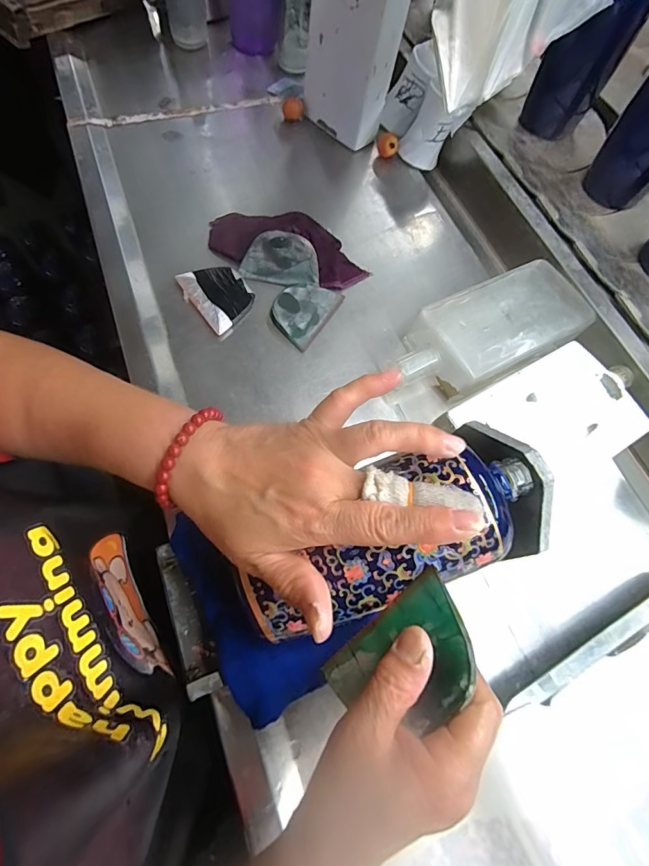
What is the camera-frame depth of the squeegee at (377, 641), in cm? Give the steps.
Opposite edges: (344, 705), (453, 601)
True span parallel to the image plane ≈ 8.2 cm
Apparent span = √((453 − 344)² + (705 − 601)²) = 151 px
Focal length ≈ 430 px
Distance from the camera = focal length × true span / apparent span = 430 × 8.2 / 151 = 23.4 cm
